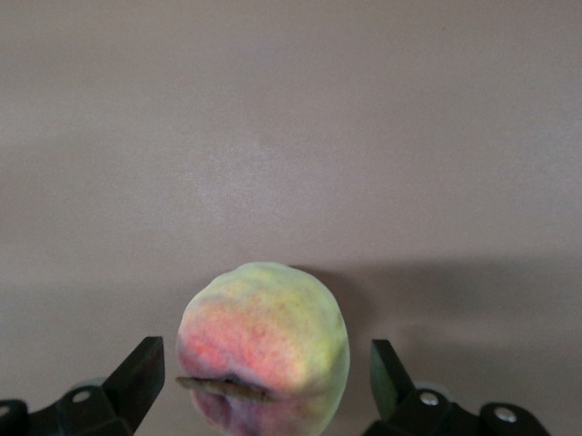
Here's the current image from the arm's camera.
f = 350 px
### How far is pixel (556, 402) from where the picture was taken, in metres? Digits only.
0.182

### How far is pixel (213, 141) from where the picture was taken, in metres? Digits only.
0.212

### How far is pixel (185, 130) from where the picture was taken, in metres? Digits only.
0.215

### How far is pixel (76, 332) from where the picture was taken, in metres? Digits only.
0.221

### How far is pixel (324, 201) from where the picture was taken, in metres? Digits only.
0.202

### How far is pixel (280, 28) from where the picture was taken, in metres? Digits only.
0.209

